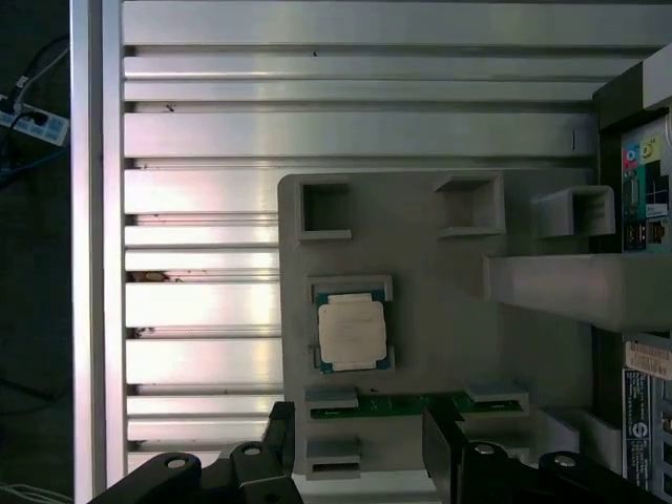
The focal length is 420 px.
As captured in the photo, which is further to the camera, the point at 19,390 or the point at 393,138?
the point at 19,390

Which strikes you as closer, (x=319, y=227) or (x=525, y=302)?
(x=525, y=302)

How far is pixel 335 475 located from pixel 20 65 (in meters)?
1.32

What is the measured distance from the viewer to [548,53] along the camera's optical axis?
0.30 m

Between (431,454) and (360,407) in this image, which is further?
(360,407)

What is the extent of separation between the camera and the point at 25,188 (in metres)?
1.07

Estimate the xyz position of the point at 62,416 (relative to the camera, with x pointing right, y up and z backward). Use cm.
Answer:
(-72.1, -42.0, -109.1)

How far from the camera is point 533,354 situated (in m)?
0.29

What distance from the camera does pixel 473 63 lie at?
0.967 feet

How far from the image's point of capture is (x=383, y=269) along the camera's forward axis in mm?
286

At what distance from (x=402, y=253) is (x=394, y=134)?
0.08 meters

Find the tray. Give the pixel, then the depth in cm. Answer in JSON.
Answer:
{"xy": [453, 327], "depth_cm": 28.8}

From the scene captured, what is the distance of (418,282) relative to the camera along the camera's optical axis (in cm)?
28.7

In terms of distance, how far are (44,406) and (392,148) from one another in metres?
1.23

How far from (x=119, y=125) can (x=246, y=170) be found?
9.4cm

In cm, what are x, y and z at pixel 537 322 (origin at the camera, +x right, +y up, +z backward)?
(14.2, -4.5, -28.9)

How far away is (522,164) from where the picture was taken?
29.6cm

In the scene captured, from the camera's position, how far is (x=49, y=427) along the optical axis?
1.09 meters
